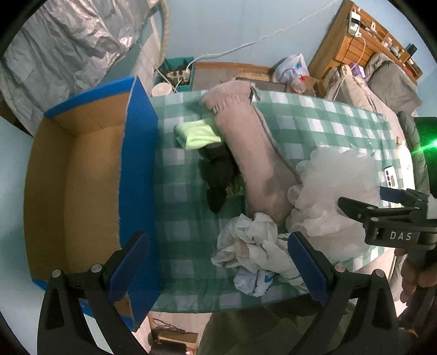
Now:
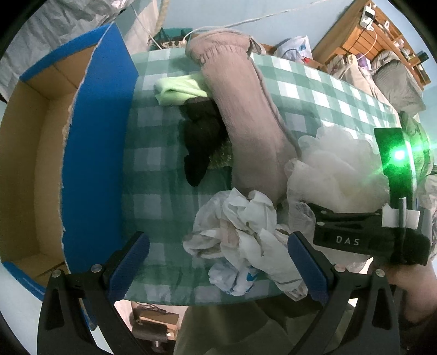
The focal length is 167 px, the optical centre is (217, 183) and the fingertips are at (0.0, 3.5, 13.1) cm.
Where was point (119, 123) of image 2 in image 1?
[149, 163]
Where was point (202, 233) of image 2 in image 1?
[223, 250]
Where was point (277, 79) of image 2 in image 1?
[276, 113]
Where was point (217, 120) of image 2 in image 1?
[230, 160]
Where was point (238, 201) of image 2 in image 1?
[244, 224]
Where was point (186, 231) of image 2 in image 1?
[210, 249]
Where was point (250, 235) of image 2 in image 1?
[257, 246]
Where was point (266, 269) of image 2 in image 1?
[272, 268]
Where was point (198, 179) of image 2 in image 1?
[219, 207]
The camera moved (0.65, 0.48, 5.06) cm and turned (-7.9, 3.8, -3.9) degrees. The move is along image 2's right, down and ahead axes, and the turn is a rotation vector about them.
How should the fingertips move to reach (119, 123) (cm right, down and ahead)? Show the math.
Match in image 1: (149, 163)
Lens distortion: too large to triangulate
Depth: about 16.5 cm
Right of the camera: about -11.7 cm
Down from the camera: about -7.2 cm
From the fingertips = (right, down, depth) - fingertips = (-11.7, -7.2, 16.5) - (0.0, 3.5, 13.1) = (-11.7, -10.7, 3.4) cm
Between the fingers? no
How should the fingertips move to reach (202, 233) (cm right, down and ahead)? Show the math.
Match in image 1: (223, 250)
Lens distortion: too large to triangulate
Depth: about 13.4 cm
Right of the camera = (x - centre x) * depth / focal length = (202 - 217) * 13.4 / 167 = -1.2 cm
Down from the camera = (y - centre y) * depth / focal length = (233 - 183) * 13.4 / 167 = 4.0 cm
From the fingertips = (right, down, depth) - fingertips = (-1.2, 4.0, 13.4) - (0.0, 3.5, 13.1) = (-1.2, 0.5, 0.3) cm
Between the fingers? yes
